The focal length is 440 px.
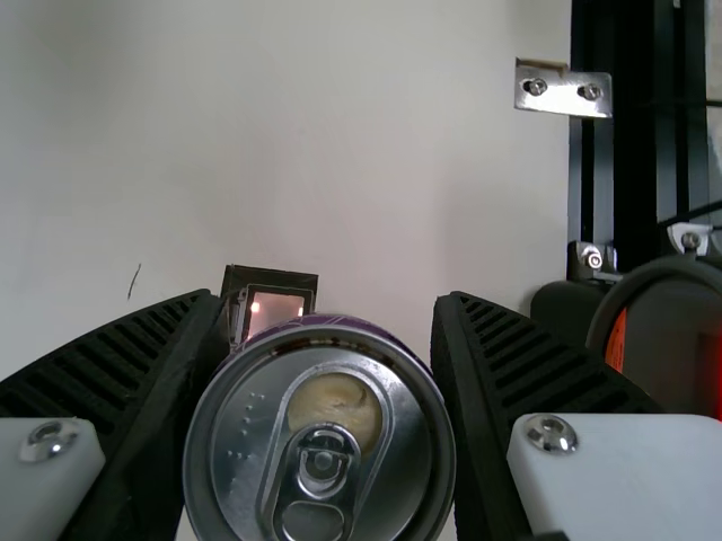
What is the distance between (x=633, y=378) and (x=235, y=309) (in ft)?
0.718

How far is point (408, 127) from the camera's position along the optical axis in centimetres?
29.5

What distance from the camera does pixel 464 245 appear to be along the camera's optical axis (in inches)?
11.30

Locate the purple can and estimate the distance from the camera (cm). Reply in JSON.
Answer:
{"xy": [230, 462], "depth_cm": 8.9}

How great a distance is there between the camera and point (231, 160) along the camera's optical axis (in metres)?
0.288

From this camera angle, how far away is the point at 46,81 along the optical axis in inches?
11.39

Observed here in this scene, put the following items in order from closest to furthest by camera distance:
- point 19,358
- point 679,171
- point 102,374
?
point 102,374 → point 19,358 → point 679,171

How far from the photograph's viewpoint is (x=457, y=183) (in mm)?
292

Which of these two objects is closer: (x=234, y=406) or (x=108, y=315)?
(x=234, y=406)

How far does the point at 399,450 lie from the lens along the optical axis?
0.092 m

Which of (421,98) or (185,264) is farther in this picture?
(421,98)

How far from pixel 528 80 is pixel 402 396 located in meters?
0.282

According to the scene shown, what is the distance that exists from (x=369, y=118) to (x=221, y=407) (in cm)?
24.3

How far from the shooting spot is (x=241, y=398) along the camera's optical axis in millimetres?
92

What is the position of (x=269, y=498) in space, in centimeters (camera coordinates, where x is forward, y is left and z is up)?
(8.7, 1.8, -4.7)

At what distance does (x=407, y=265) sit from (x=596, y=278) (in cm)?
11.9

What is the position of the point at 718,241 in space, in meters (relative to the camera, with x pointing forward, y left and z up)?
(0.271, -0.222, 0.014)

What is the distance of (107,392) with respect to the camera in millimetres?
82
